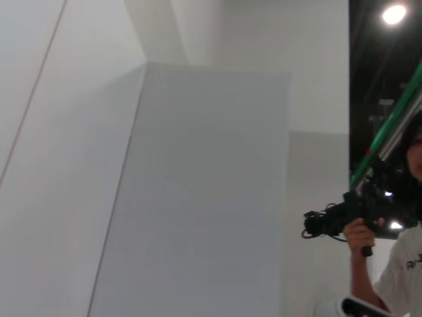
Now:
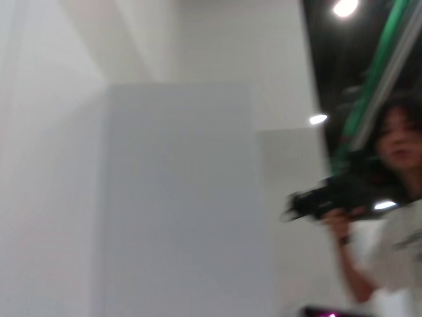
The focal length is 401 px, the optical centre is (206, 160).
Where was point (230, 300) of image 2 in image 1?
[224, 291]
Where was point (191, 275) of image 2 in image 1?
[187, 259]
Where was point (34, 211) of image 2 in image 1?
[38, 165]
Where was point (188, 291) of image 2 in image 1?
[182, 276]
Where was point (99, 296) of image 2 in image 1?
[90, 266]
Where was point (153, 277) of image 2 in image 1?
[148, 256]
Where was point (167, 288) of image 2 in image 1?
[161, 269]
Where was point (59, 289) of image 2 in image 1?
[51, 251]
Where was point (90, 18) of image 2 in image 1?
out of view
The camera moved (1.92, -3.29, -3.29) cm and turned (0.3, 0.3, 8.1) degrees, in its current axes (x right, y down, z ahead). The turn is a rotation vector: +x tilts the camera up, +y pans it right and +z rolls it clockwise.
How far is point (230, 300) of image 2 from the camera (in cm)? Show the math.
Same point in image 1: (224, 291)
Lens distortion: small
Corrected for the turn = (224, 291) rotated by (-0.3, -0.3, -8.1) degrees = (240, 290)
Disparity in x = 240 − 230 = 10 px
Pixels from centre = 240 − 206 = 34 px
Depth = (focal length × move right − pixels from centre × move ahead) / disparity = (401 × 1.92 − 34 × (-3.29)) / 10 = (769.92 − (-111.86)) / 10 = 881.78 / 10 = 88.2 cm
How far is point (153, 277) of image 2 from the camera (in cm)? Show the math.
Same point in image 1: (148, 256)
Lens distortion: small
Corrected for the turn = (148, 256) rotated by (-0.3, -0.3, -8.1) degrees = (160, 266)
Disparity in y = 266 − 277 = -11 px
Pixels from centre = 266 − 160 = 106 px
Depth = (focal length × move down − pixels from centre × move ahead) / disparity = (401 × (-3.29) − 106 × (-3.29)) / (-11) = (-1319.29 − (-348.74)) / (-11) = -970.55 / (-11) = 88.2 cm
